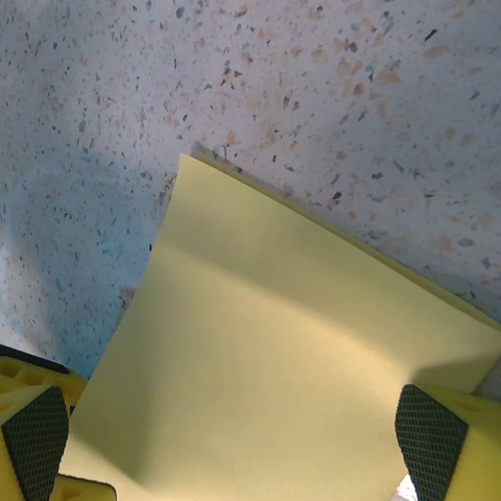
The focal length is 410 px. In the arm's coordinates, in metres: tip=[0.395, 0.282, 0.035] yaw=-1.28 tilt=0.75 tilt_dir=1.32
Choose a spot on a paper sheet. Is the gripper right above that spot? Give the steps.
Paper sheet: at (264, 350)
Spot straight below the gripper: (287, 373)
Error right in the picture ~ -0.008 m
Error up in the picture ~ 0.005 m
Picture right, in the arm's axes = (cos(yaw), sin(yaw)) = (cos(-1.28), sin(-1.28)) = (0.287, -0.958)
Picture up, in the arm's axes = (-sin(yaw), cos(yaw)) = (0.958, 0.287)
Move = error right * picture right + error up * picture up = -0.008 * (0.287, -0.958) + 0.005 * (0.958, 0.287) = (0.002, 0.009) m
New position = tip + move = (0.395, 0.282) + (0.002, 0.009) = (0.397, 0.291) m
Distance to move = sqrt(0.002**2 + 0.009**2) = 0.009 m
Lined up (within 0.02 m)? 0.009 < 0.02, so yes
